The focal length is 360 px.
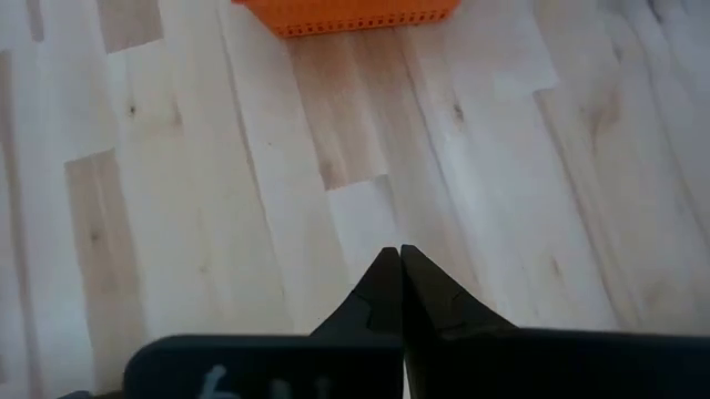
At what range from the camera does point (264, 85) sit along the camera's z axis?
25.4 centimetres

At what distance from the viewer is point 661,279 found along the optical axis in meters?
0.223

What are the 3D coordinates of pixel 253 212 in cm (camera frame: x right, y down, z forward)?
(-7.1, 0.6, 24.0)

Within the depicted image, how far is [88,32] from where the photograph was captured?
0.267 metres

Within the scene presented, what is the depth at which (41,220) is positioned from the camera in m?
0.246

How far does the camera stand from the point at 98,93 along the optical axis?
0.849 feet

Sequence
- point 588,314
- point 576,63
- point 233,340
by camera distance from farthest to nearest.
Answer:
point 576,63 > point 588,314 > point 233,340

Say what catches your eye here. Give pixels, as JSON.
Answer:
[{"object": "red-orange basket", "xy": [345, 13]}]

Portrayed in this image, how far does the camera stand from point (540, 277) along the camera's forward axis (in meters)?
0.226

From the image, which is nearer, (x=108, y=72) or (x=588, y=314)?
(x=588, y=314)

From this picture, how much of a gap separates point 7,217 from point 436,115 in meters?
0.305

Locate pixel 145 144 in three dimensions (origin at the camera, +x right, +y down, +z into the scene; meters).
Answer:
(-0.150, -0.041, 0.251)

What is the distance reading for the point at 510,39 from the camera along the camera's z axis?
0.823 ft

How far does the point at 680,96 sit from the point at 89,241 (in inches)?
16.16

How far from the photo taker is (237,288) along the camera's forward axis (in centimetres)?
23.3

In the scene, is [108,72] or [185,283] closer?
[185,283]

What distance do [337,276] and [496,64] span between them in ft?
0.593

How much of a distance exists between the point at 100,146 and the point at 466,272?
266mm
